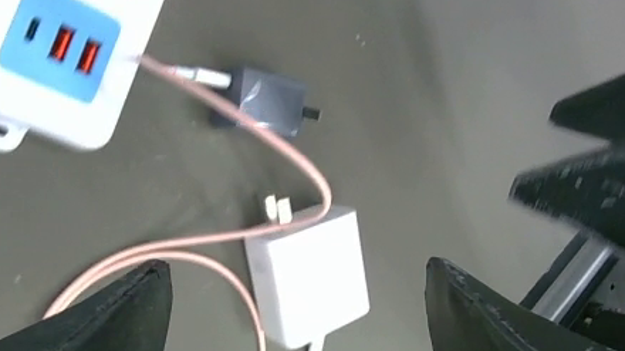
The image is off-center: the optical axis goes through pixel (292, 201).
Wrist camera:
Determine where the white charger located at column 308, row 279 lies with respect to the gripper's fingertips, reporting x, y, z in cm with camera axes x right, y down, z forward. (0.7, 1.8, 11.8)
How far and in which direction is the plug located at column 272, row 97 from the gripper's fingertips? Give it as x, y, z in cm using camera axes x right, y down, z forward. (-1.0, -6.5, 9.8)
